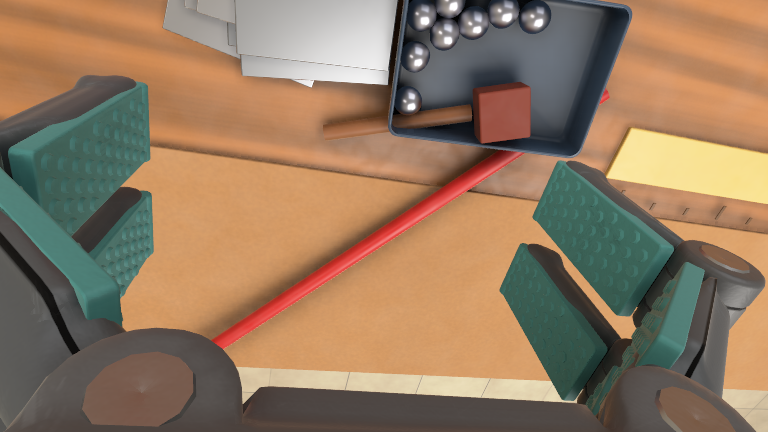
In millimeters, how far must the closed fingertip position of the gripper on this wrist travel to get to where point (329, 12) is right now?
280

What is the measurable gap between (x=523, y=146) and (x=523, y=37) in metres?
0.096

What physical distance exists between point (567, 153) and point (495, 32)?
129mm

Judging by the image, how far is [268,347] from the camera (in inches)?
21.96

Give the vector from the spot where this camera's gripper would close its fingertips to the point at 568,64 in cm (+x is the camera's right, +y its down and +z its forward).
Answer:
(17.6, -13.4, 26.4)

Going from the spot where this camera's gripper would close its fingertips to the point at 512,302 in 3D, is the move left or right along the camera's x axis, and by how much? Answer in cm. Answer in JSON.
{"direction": "right", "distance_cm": 5.1}

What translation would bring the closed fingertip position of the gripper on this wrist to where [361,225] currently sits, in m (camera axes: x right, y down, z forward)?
(-0.016, 0.014, 0.349)

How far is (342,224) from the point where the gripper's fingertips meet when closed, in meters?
0.348

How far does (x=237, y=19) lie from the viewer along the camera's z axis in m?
0.348

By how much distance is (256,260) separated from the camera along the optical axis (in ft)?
1.593

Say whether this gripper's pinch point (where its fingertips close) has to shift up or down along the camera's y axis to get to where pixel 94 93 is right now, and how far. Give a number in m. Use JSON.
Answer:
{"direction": "up", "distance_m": 0.022}

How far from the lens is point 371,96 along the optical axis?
411 millimetres

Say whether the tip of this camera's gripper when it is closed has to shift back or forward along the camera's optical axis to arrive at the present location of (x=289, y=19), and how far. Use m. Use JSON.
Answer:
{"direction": "forward", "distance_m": 0.224}

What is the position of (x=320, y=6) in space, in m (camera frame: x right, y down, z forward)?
(-0.051, -0.170, 0.350)

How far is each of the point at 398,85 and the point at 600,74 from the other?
17.7 centimetres

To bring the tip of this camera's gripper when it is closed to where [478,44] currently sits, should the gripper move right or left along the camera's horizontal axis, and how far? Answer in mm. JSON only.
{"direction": "right", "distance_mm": 93}

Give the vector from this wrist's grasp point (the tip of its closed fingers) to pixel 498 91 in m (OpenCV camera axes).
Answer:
(0.107, -0.104, 0.242)

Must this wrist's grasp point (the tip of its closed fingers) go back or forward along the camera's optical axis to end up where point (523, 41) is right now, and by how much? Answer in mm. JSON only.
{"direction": "forward", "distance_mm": 255}

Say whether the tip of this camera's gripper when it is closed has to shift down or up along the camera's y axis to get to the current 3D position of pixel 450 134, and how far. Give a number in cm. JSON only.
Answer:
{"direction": "up", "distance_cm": 7.4}

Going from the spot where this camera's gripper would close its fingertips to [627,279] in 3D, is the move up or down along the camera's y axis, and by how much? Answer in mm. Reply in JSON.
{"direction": "down", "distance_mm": 18}
